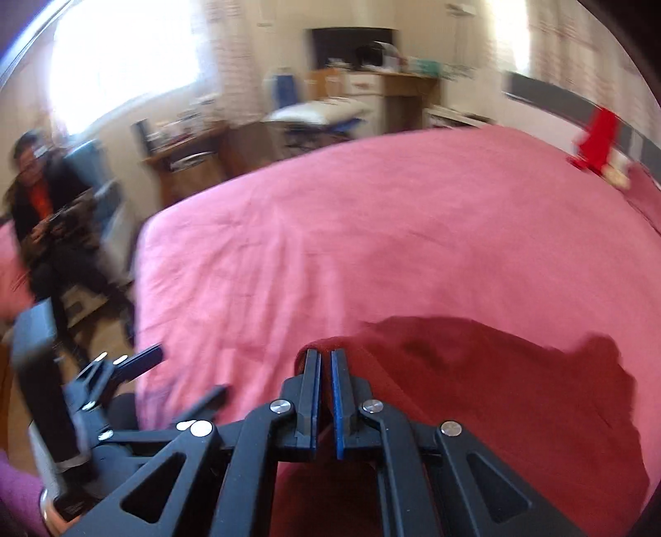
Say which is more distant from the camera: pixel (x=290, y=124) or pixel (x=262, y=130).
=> Pixel (x=262, y=130)
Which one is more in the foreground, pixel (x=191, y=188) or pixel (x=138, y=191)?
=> Pixel (x=191, y=188)
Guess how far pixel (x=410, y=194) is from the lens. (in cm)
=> Around 47.4 centimeters
